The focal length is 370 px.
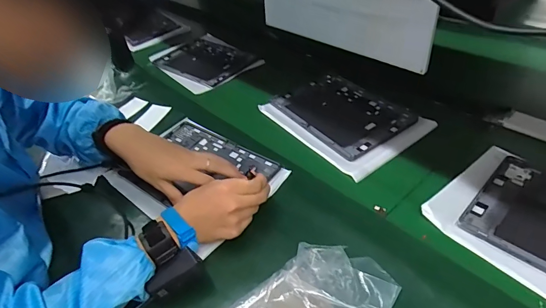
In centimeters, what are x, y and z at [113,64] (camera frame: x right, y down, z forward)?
(-39.3, -22.1, 91.1)

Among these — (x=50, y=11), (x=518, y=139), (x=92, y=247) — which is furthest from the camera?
(x=50, y=11)

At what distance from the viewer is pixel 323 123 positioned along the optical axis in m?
0.696

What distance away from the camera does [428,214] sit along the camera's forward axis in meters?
0.502

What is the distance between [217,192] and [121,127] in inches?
7.55

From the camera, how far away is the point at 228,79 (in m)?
0.869

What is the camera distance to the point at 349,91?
0.768 m

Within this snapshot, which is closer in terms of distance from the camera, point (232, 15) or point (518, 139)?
point (518, 139)

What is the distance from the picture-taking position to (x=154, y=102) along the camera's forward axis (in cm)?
82.0

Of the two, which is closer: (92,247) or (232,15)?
(92,247)

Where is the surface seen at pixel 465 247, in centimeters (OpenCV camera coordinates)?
(24.6, 11.9, 47.1)

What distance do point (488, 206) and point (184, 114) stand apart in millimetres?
574

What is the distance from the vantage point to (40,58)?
646mm

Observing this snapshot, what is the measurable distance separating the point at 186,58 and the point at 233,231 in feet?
2.057

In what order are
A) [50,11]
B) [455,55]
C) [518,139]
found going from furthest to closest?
[455,55] > [50,11] > [518,139]

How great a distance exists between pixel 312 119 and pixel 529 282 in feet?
1.378

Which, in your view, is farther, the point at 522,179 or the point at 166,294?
the point at 522,179

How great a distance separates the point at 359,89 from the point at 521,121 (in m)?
0.293

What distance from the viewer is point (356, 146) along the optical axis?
2.093 ft

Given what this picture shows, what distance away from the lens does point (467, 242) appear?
18.63 inches

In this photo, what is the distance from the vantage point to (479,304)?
0.411m

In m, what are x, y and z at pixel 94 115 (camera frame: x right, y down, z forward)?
(-0.286, -0.061, 0.592)

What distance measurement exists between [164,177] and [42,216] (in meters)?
0.199
